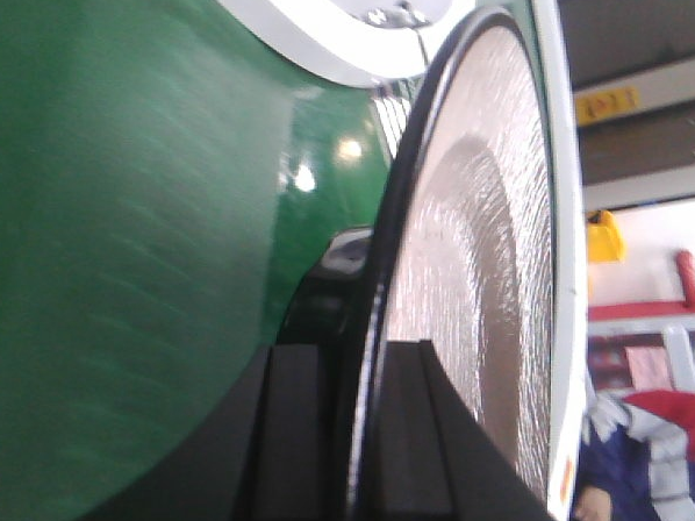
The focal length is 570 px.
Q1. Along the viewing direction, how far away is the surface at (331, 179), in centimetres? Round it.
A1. 49 centimetres

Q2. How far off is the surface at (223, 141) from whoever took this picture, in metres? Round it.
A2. 0.38 metres

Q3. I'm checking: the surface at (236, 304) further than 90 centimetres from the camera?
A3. no

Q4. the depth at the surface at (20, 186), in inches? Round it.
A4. 11 inches

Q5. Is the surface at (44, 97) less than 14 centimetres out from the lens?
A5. no

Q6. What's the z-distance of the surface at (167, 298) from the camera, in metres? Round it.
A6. 0.33 metres

